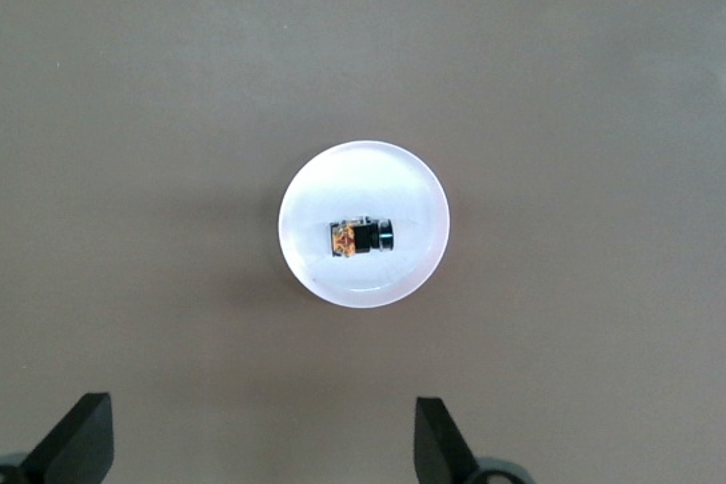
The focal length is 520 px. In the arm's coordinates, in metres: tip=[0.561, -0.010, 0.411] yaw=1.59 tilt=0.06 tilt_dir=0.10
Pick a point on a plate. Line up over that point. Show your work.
Plate: at (363, 184)
Spot straight below the gripper: (286, 213)
Offset right in the image ≈ 0.085 m
Offset up in the image ≈ 0.028 m
Image right, in the arm's axes = (cos(yaw), sin(yaw)) = (cos(1.59), sin(1.59)) = (-0.019, 1.000)
Image up, in the arm's axes = (-sin(yaw), cos(yaw)) = (-1.000, -0.019)
Move = offset right × image right + offset up × image up = 0.085 × (-0.019, 1.000) + 0.028 × (-1.000, -0.019) = (-0.030, 0.084) m
Target = tip + move = (0.561, -0.010) + (-0.030, 0.084) = (0.531, 0.074) m
Distance to move = √((-0.030)² + 0.084²) = 0.089 m
Lined up already (within 0.02 m)? 0.089 ≥ 0.02, so no
